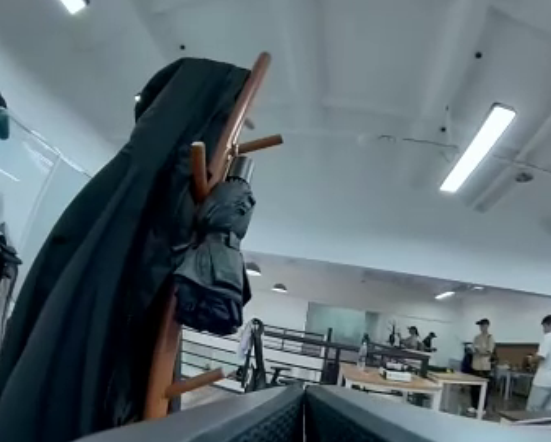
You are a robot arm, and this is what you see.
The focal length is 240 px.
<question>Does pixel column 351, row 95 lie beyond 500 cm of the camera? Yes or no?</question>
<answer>No.</answer>
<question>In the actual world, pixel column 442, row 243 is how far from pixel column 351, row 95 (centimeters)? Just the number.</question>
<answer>264.0</answer>
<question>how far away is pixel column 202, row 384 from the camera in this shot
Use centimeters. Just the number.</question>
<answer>28.8</answer>
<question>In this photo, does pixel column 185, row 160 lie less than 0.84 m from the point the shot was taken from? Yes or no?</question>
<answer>Yes.</answer>
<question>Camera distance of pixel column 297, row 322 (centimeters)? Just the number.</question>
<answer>477.4</answer>
